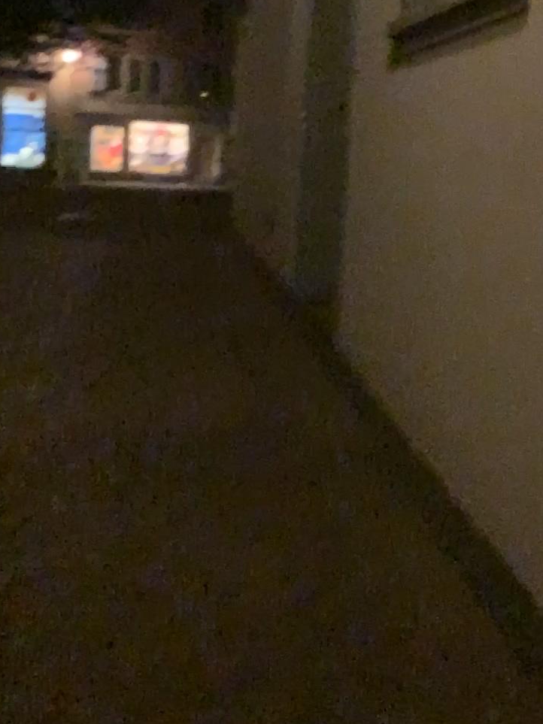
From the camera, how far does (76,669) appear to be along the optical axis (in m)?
3.33

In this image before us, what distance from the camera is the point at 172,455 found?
200 inches

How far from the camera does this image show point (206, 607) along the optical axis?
12.1 ft

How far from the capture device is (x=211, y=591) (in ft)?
12.5

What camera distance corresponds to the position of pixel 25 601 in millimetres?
3744

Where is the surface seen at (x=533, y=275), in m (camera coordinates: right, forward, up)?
(0.70, 3.18, 0.23)

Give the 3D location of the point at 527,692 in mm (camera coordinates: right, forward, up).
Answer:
(667, 3183, -854)

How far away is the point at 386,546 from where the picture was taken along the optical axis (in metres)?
4.17

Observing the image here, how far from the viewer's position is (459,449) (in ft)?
12.8

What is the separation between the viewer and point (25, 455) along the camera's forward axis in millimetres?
5049

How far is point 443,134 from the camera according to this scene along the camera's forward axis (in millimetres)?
4232
